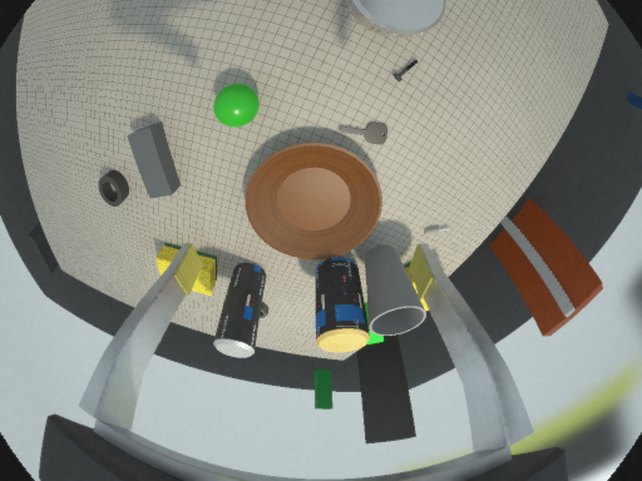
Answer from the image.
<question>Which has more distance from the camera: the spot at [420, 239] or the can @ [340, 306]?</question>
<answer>Farther: the spot at [420, 239]</answer>
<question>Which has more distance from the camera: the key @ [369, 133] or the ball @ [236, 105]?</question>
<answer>Farther: the key</answer>
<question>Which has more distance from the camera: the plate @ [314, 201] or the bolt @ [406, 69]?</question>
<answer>Farther: the plate</answer>
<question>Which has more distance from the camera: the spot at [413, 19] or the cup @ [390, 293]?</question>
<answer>Farther: the cup @ [390, 293]</answer>
